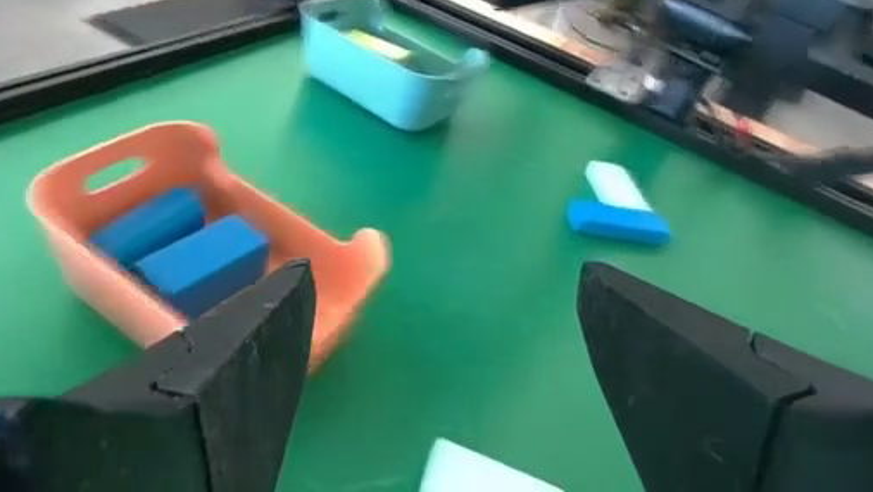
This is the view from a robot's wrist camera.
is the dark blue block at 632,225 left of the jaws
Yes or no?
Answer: no
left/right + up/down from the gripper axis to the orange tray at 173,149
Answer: In the gripper frame, pointing the fingers straight at the orange tray at 173,149 calls for a shift of 0.138 meters to the left and 0.032 meters down.
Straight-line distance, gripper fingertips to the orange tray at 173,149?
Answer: The orange tray at 173,149 is 0.251 meters away.
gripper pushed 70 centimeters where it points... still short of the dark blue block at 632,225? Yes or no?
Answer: no
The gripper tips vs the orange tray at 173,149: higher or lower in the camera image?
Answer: In the camera image, the gripper tips appear lower than the orange tray at 173,149.
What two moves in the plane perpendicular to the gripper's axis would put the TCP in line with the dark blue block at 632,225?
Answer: The gripper should go 0.165 meters to the right and 0.115 meters down.
